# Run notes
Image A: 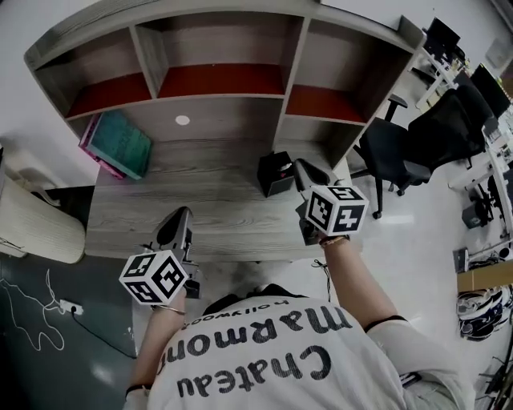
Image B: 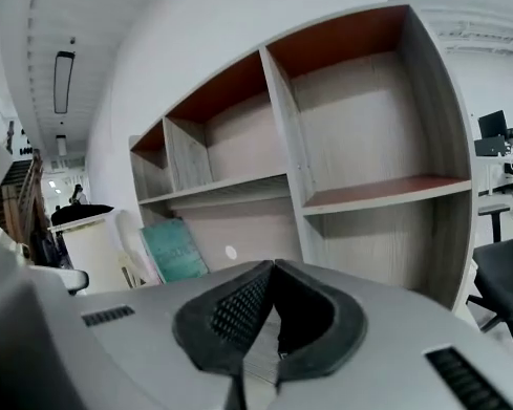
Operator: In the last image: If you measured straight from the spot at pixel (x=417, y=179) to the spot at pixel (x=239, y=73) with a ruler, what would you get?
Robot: Roughly 38 centimeters.
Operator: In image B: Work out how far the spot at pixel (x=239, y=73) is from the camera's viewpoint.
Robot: Roughly 25 centimeters.
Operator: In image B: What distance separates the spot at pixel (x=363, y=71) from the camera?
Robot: Roughly 21 centimeters.
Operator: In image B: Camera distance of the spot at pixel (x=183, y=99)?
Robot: Roughly 30 centimeters.
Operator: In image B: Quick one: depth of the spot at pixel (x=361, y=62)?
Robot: Roughly 20 centimeters.
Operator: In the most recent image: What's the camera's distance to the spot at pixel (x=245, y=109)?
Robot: Roughly 37 centimeters.
